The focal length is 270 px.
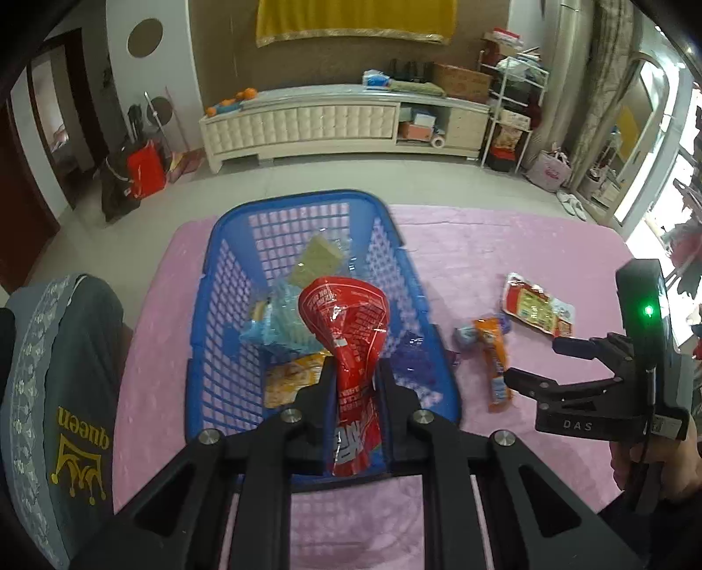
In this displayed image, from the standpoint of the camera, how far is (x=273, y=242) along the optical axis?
29.3 cm

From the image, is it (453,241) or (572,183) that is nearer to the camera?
(453,241)

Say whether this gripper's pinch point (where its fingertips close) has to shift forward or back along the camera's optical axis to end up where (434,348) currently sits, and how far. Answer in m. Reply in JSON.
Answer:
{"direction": "forward", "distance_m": 0.041}

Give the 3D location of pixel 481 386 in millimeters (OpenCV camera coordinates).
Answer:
(146, 108, 273)

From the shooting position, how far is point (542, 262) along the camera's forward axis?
1.309 ft

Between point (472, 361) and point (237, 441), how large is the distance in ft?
0.946

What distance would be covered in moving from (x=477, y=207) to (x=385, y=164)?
0.561m

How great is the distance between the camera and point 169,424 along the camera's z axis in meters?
0.228

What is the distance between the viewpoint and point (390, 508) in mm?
195

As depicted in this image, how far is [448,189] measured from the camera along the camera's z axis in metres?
1.281

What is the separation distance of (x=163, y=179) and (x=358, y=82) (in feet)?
4.636

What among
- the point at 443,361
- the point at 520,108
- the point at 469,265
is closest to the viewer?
the point at 443,361

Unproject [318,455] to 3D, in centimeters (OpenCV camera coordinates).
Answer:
(-1.0, 4.4, 6.3)

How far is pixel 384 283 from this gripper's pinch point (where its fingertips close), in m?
0.139

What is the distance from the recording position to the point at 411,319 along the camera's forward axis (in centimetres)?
20.1

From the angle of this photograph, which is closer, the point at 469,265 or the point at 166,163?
the point at 469,265

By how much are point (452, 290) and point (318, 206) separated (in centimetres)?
21.1

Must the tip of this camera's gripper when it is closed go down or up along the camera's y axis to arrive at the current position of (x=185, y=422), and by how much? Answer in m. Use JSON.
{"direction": "down", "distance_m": 0.047}

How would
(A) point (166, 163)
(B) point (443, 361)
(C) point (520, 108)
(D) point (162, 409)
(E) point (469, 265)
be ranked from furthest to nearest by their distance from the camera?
(A) point (166, 163) > (C) point (520, 108) > (E) point (469, 265) > (D) point (162, 409) > (B) point (443, 361)

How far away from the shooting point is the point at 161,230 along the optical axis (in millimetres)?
1088

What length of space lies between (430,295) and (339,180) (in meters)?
1.110

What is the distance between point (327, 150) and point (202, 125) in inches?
29.49

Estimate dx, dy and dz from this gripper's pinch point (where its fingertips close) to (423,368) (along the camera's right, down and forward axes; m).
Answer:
(0.047, 0.016, 0.044)

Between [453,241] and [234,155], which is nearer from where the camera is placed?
[453,241]

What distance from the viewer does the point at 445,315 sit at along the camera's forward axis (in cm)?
33.1

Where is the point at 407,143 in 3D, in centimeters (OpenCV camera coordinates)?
(30.8, -88.8, 139.8)

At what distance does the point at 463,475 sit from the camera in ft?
0.167
